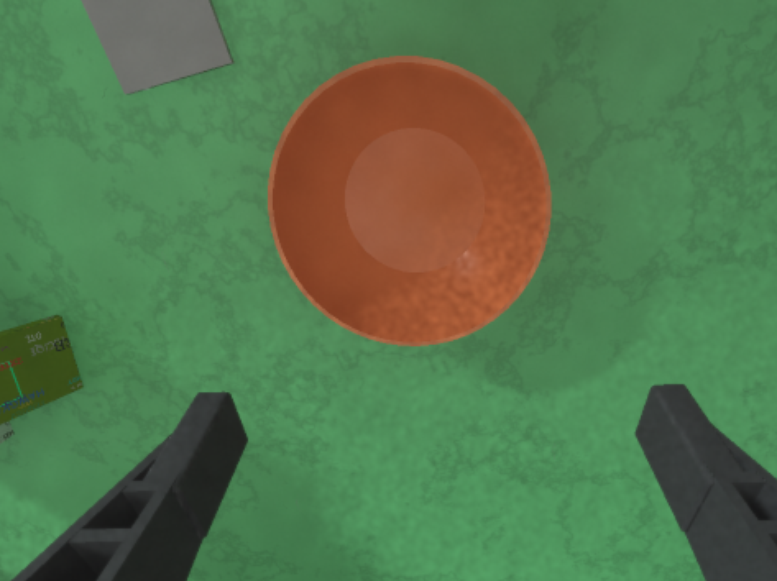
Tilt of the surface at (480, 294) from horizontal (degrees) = 61
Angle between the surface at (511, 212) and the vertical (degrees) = 38
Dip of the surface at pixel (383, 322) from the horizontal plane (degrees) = 71
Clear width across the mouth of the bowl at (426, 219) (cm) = 11.6
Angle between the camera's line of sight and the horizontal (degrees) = 69
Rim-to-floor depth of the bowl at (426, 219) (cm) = 3.9
